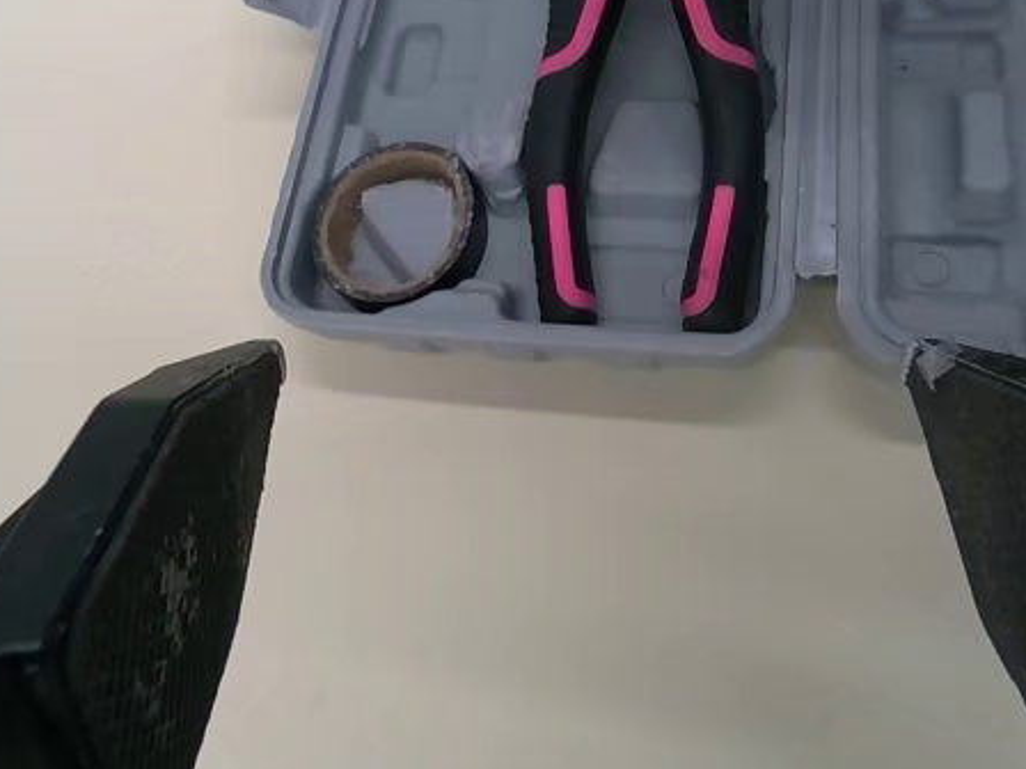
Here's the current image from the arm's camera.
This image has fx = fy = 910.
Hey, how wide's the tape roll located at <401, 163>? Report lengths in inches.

1.6

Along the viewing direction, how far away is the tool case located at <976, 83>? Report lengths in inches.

7.8

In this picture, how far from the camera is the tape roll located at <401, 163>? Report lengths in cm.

22.2

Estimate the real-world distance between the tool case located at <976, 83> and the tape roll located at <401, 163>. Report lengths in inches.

5.3

